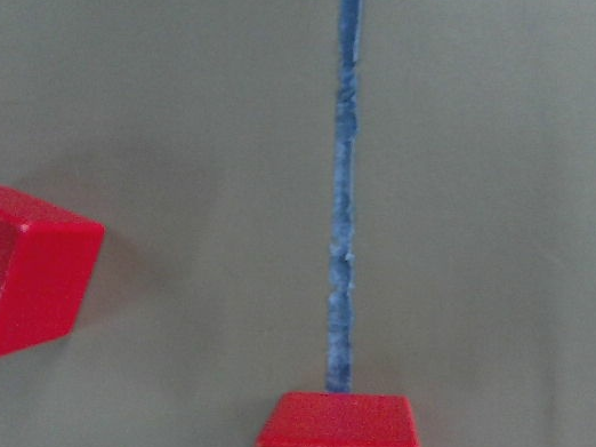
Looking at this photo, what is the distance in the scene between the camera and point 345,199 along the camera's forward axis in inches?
8.09

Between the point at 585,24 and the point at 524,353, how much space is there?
125mm

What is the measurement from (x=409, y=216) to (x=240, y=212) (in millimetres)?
67

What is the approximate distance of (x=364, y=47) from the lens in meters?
0.205

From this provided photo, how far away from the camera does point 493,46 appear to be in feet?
0.650

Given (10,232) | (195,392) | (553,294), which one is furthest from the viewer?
(195,392)

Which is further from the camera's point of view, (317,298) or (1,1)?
(1,1)

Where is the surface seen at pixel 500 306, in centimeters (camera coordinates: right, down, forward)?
(7.7, 3.2, 19.6)

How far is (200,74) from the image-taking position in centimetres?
21.5

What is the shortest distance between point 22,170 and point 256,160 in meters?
0.100

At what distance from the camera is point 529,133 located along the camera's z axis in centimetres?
19.6

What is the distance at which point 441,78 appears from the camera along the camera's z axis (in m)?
0.201

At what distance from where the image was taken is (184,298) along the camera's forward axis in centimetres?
21.5

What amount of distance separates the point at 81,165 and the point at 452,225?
0.152 metres

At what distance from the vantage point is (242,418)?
0.211 meters

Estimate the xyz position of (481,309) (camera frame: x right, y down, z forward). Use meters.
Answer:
(0.070, 0.033, 0.197)

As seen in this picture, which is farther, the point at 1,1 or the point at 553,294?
the point at 1,1

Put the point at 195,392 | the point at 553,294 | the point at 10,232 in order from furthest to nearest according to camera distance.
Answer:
the point at 195,392, the point at 553,294, the point at 10,232

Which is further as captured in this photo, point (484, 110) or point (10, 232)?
point (484, 110)

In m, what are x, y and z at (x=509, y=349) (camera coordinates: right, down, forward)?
(0.080, 0.048, 0.196)

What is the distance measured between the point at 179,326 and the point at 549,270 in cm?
14.6

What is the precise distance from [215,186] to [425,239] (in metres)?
0.085

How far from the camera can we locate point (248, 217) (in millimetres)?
211
